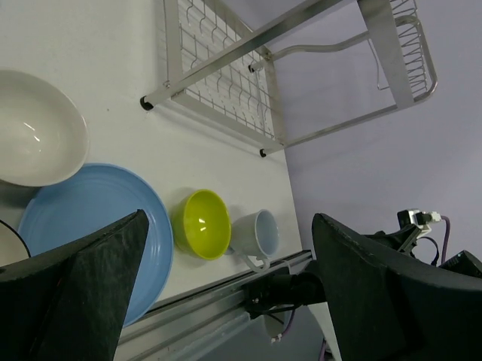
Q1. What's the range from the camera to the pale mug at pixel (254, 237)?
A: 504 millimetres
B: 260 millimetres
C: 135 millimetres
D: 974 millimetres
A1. A

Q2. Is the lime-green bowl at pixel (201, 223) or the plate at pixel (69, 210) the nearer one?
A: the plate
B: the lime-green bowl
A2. A

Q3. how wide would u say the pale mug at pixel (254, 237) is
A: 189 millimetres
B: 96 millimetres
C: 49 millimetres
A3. B

